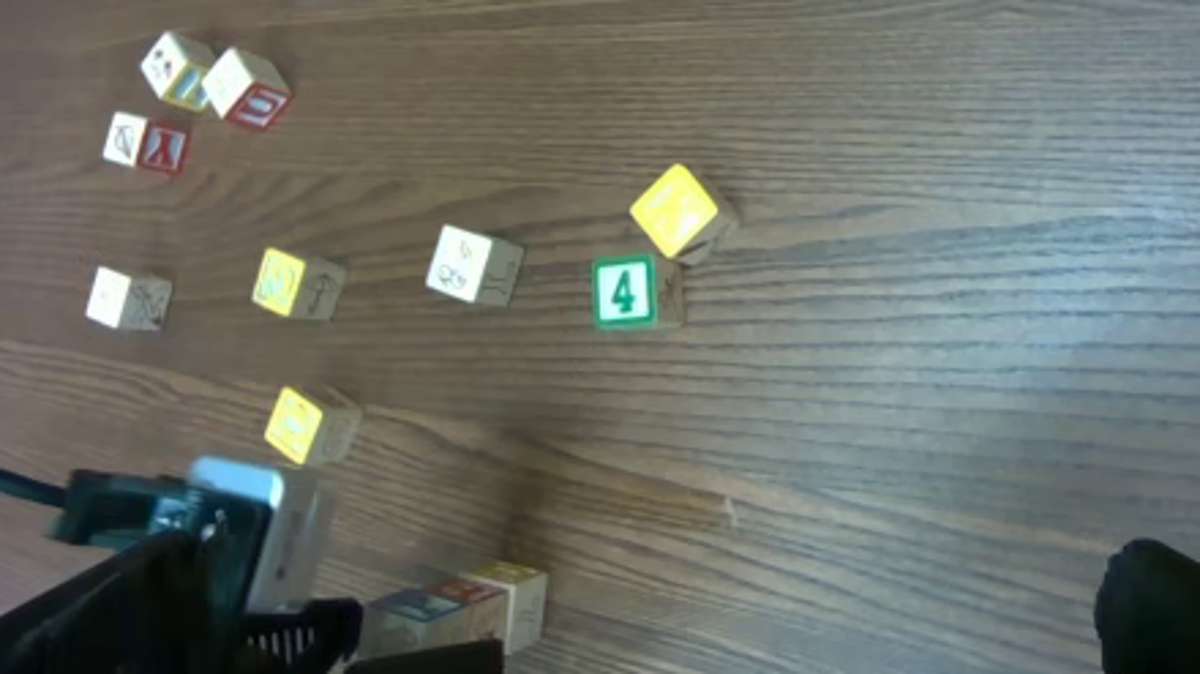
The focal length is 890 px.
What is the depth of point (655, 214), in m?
0.38
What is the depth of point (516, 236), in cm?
43.8
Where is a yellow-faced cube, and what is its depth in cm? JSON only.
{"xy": [683, 216], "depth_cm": 36.9}
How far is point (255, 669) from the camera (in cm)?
26.9
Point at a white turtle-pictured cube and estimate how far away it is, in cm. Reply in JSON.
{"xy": [473, 274], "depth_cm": 41.0}
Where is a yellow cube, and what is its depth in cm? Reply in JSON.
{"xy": [301, 279], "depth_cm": 45.2}
